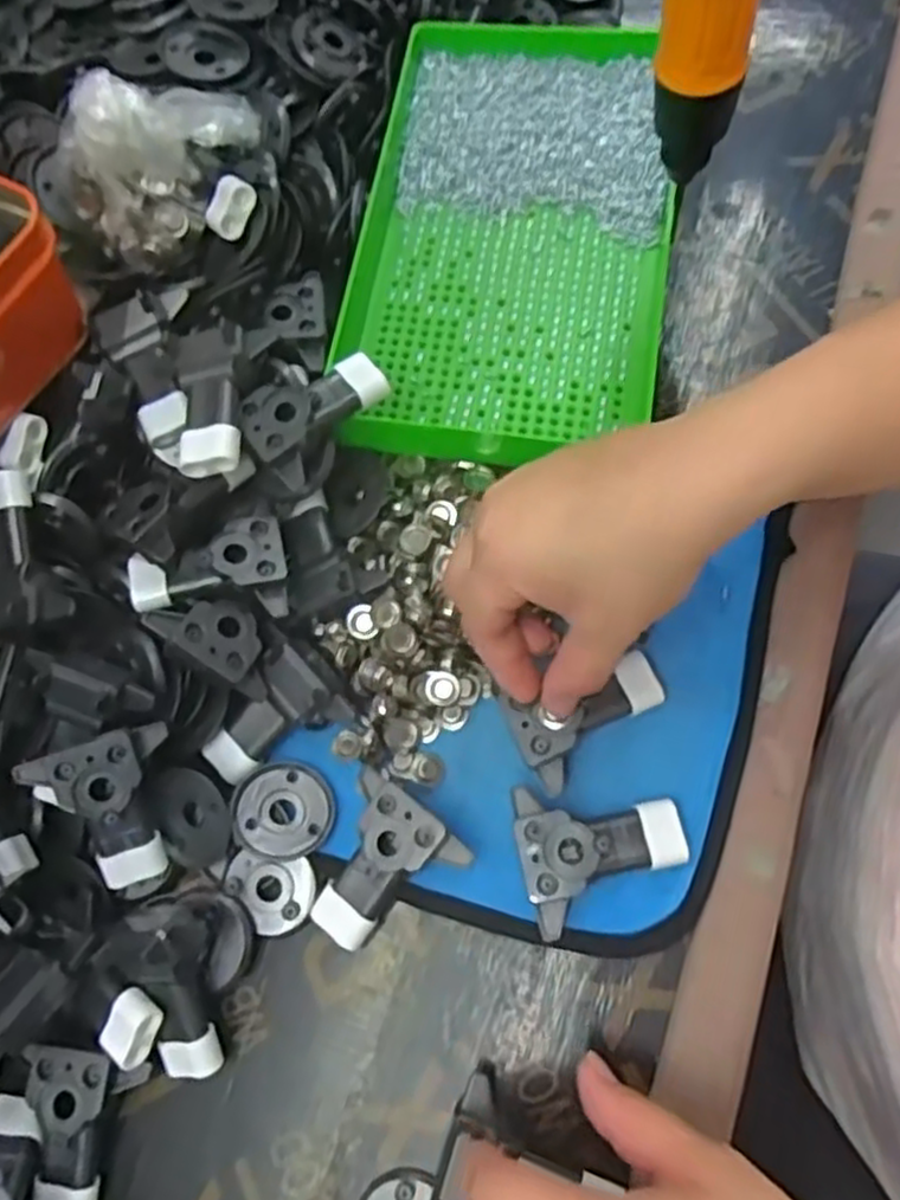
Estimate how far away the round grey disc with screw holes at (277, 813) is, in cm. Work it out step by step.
Opposite edges: (231, 812), (334, 812)
True size ≈ 4.4 cm
Size in pixels = 334 - 231 = 103 px
Focal length ≈ 840 px
Depth = focal length · true size / size in pixels = 840 · 4.4 / 103 = 35.9 cm
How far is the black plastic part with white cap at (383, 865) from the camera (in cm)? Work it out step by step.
Opposite edges: (424, 807), (315, 924)
True size ≈ 6.5 cm
Size in pixels = √((424 - 315)² + (924 - 807)²) = 160 px
Depth = focal length · true size / size in pixels = 840 · 6.5 / 160 = 34.1 cm
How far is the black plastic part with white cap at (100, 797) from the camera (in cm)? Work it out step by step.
Opposite edges: (117, 729), (117, 892)
True size ≈ 6.7 cm
Size in pixels = 892 - 729 = 163 px
Depth = focal length · true size / size in pixels = 840 · 6.7 / 163 = 34.5 cm
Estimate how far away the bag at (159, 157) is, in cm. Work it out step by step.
Opposite edges: (144, 87), (144, 272)
True size ≈ 8.0 cm
Size in pixels = 272 - 87 = 185 px
Depth = focal length · true size / size in pixels = 840 · 8.0 / 185 = 36.3 cm
